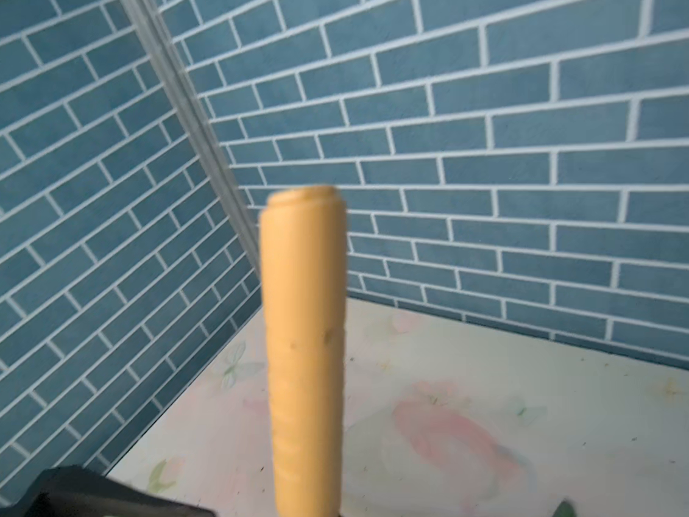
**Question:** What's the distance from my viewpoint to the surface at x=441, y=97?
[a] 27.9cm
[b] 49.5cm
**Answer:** b

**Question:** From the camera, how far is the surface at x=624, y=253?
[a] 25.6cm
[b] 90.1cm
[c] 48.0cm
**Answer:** c

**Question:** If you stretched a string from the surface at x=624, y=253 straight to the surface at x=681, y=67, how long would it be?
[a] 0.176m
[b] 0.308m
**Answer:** a

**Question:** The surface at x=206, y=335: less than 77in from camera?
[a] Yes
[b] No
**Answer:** a

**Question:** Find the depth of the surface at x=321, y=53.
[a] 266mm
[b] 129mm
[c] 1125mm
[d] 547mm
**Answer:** d

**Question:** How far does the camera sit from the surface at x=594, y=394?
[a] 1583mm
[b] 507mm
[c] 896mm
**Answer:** b

